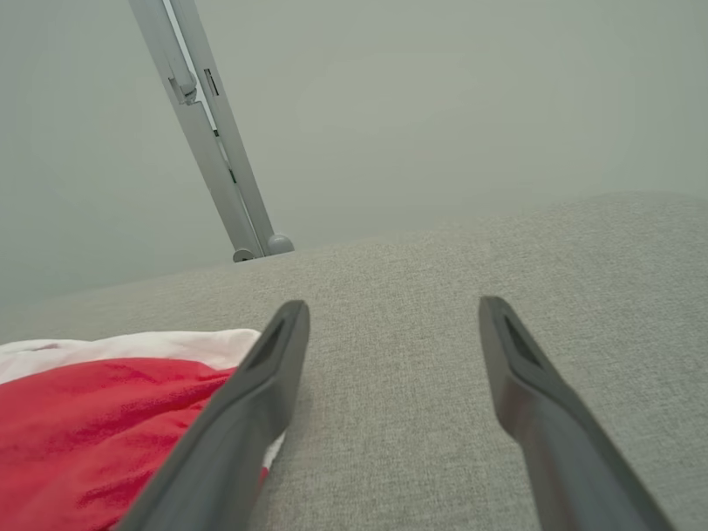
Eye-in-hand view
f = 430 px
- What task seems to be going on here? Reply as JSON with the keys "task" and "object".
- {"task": "possibly handling or picking up cloth", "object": "red and white cloth"}
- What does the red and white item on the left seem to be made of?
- It seems to be made of soft fabric.
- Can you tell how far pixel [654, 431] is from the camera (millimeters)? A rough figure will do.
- The depth at pixel [654, 431] is 167 millimetres.
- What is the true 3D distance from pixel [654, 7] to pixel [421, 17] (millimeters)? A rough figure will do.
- Going straight from pixel [654, 7] to pixel [421, 17] covers 309 millimetres.
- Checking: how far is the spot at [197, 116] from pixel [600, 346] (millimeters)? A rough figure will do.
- The segment joining the spot at [197, 116] and pixel [600, 346] has a length of 592 millimetres.
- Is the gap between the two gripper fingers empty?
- Yes, it's empty.
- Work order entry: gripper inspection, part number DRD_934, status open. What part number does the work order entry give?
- The work order entry gives the part number DRD_934.
